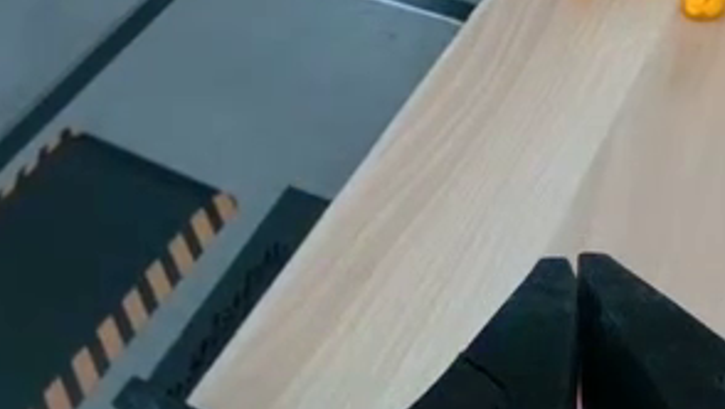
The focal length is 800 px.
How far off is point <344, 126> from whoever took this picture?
66.4 inches

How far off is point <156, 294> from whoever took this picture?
60.9 inches

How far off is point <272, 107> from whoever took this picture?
69.7 inches

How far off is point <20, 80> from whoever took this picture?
79.4 inches

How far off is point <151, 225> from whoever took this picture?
64.9 inches

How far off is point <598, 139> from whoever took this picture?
12.7 inches

